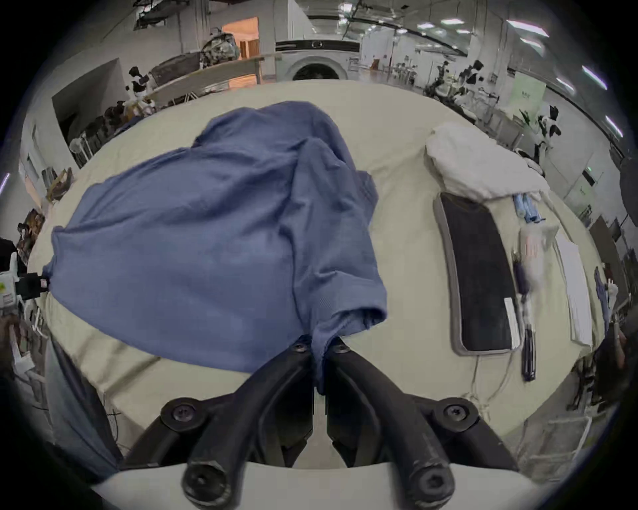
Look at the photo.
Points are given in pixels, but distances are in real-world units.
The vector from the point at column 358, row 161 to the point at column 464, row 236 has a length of 0.14 meters.
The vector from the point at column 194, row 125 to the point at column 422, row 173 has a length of 0.48 meters.
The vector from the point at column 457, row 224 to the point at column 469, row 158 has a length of 0.14 meters.
